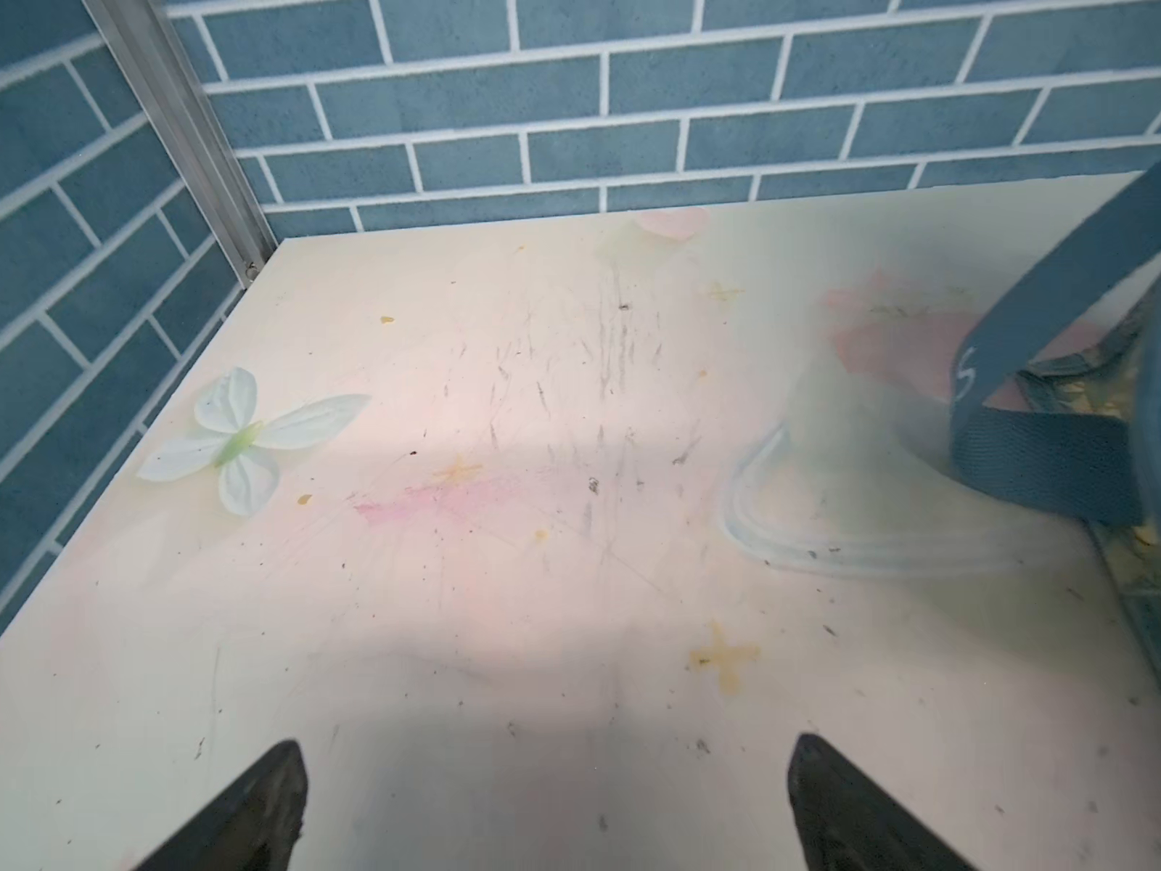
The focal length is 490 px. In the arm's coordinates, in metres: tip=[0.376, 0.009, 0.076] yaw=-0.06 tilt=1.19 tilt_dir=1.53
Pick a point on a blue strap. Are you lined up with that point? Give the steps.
Blue strap: at (1043, 461)
Going straight down, the gripper lands at: (561, 803)
Error right in the image ≈ 0.205 m
Error up in the image ≈ 0.109 m
Image right, in the arm's axes = (cos(yaw), sin(yaw)) = (cos(-0.06), sin(-0.06)) = (0.998, -0.060)
Image up, in the arm's axes = (-sin(yaw), cos(yaw)) = (0.060, 0.998)
Move = error right * image right + error up * image up = 0.205 * (0.998, -0.060) + 0.109 * (0.060, 0.998) = (0.211, 0.096) m
New position = tip + move = (0.376, 0.009) + (0.211, 0.096) = (0.587, 0.105) m
Length of the move = sqrt(0.211^2 + 0.096^2) = 0.232 m
Lined up (within 0.02 m)? 0.232 >= 0.02, so no
